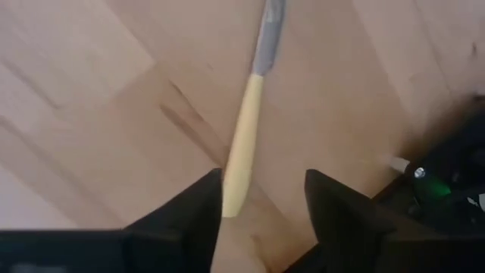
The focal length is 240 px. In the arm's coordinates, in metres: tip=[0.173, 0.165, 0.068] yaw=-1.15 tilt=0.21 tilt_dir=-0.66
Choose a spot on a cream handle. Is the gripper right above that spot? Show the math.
Cream handle: at (241, 152)
Where the gripper would land: (236, 131)
Offset right in the image ≈ 0.004 m
Offset up in the image ≈ -0.017 m
Image right, in the arm's axes = (cos(yaw), sin(yaw)) = (cos(-1.15), sin(-1.15)) = (0.408, -0.913)
Image up, in the arm's axes = (-sin(yaw), cos(yaw)) = (0.913, 0.408)
Move = offset right * image right + offset up * image up = 0.004 * (0.408, -0.913) + (-0.017) * (0.913, 0.408) = (-0.014, -0.011) m
Target = tip + move = (0.173, 0.165) + (-0.014, -0.011) = (0.159, 0.154) m
Distance to move = sqrt((-0.014)^2 + (-0.011)^2) = 0.018 m
Lined up (within 0.02 m)? 0.018 < 0.02, so yes
